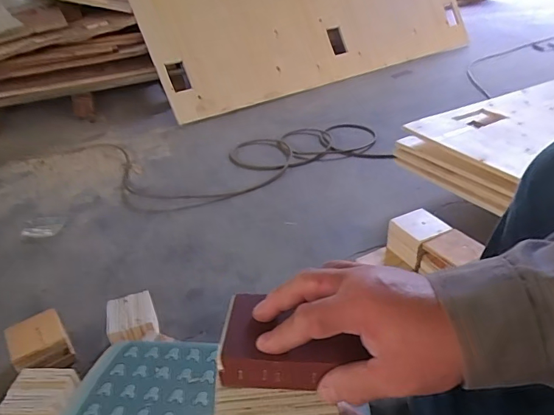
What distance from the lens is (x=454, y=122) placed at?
3.959 ft

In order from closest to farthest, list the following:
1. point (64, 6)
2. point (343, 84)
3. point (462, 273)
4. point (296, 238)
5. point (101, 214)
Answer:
point (462, 273) → point (296, 238) → point (101, 214) → point (64, 6) → point (343, 84)

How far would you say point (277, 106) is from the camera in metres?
1.962

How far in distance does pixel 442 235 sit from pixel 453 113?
56.8 centimetres

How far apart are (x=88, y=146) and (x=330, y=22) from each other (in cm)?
145.2

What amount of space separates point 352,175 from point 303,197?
0.707 feet

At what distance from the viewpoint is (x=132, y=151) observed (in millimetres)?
1653

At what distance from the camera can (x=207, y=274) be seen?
1018 millimetres

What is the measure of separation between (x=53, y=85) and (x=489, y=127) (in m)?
1.790

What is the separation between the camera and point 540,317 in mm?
248

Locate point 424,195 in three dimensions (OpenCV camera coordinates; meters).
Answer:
(0.443, -0.038, 1.265)

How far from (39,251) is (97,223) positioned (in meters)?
0.165

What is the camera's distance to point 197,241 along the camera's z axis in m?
1.140

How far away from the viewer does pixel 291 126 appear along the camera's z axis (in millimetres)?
1750

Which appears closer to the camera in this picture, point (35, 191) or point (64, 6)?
point (35, 191)

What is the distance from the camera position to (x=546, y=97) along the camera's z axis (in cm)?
139.4

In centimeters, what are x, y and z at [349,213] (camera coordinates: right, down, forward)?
(21.3, 1.9, 123.9)

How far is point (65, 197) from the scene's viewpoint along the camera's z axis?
140.6cm

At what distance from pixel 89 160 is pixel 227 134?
549mm

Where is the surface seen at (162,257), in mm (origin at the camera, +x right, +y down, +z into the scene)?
(-301, 130, 1102)

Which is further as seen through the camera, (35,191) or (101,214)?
(35,191)

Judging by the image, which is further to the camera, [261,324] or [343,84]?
[343,84]

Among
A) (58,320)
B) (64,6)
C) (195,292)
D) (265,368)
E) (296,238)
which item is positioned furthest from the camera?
(64,6)
